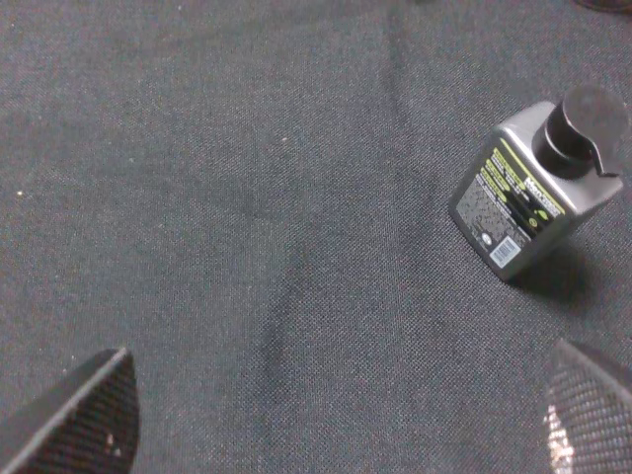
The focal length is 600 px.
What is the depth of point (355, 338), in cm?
35.7
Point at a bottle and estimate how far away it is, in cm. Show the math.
Location: (543, 173)
Edges: (502, 122), (586, 219)
Span in the image = √((586 - 502)² + (219 - 122)²) = 128 px
Actual span ≈ 6.4 cm
Depth = focal length × actual span / span in the image = 600 × 6.4 / 128 = 30.0 cm
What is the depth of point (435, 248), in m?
0.384
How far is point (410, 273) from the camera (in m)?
0.375
